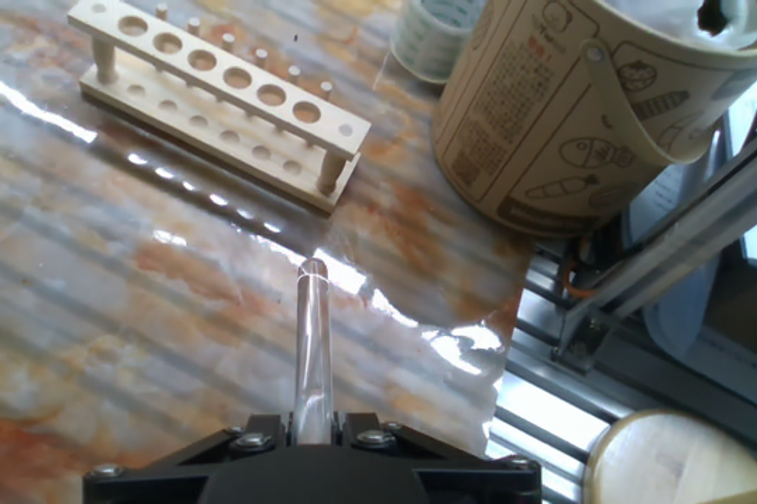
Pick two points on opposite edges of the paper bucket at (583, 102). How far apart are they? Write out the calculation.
Actual size ≈ 20.6 cm
Opposite edges: (444, 94), (707, 145)
Size in pixels = √((707 − 444)² + (145 − 94)²) = 268 px
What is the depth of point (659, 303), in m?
0.51
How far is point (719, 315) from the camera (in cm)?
54.2
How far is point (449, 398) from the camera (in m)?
0.47
